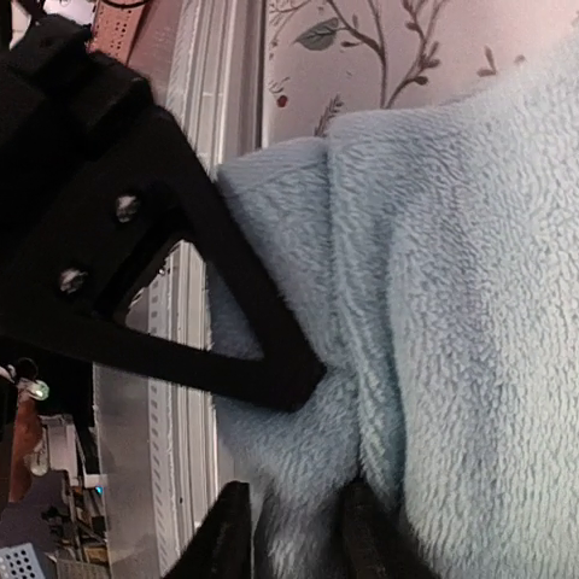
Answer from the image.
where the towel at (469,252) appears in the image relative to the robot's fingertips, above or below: Above.
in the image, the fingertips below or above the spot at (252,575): Above.
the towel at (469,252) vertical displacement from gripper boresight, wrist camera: 6 centimeters up.
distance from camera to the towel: 8 centimeters.
